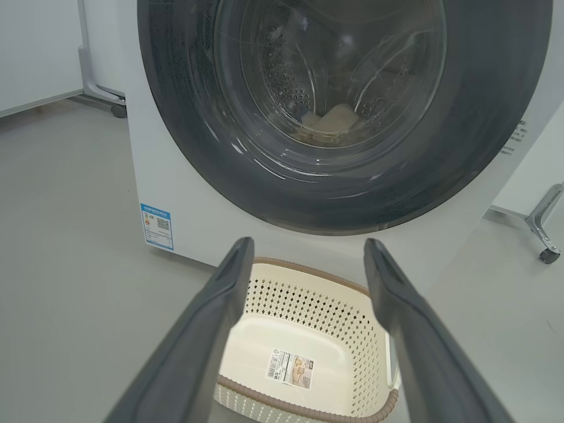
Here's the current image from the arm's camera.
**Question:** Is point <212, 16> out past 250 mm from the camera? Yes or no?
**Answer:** yes

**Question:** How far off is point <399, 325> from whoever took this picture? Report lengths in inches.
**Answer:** 2.9 in

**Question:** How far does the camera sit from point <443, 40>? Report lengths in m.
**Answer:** 0.287 m

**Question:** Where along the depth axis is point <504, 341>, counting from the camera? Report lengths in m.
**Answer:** 0.613 m

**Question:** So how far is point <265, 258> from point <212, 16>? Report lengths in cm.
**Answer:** 36.8 cm

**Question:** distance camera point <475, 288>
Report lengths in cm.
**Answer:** 73.5 cm

